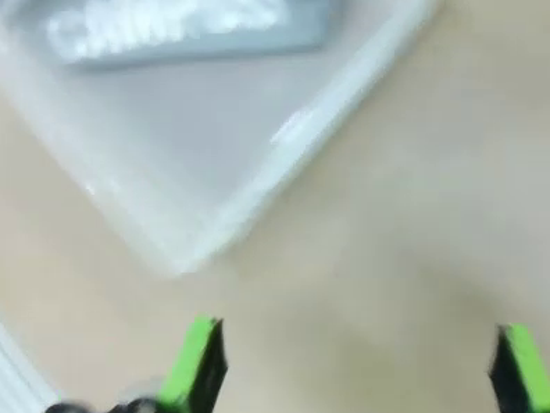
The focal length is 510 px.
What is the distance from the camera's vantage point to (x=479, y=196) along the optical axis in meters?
0.250

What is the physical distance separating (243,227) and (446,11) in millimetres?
167

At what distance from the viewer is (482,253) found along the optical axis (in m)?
0.248

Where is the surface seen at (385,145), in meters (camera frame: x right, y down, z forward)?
(0.059, -0.033, 0.266)

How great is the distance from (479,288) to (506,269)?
1.7 centimetres

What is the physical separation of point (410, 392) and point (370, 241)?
3.41 inches

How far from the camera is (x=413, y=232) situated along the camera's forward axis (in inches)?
10.25

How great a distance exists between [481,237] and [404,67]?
101 mm

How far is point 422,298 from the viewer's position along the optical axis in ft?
0.844

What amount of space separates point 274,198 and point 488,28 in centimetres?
15.3

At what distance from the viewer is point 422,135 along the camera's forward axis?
0.260 meters

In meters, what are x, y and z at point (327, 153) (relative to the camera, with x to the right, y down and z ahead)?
(0.028, -0.029, 0.275)

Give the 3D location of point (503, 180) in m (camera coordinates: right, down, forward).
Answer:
(0.119, -0.013, 0.246)

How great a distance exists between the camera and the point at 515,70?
24.4cm

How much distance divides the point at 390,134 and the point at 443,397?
0.146m

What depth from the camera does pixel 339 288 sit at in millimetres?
271

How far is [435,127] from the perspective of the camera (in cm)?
25.8

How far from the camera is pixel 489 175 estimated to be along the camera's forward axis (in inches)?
9.78
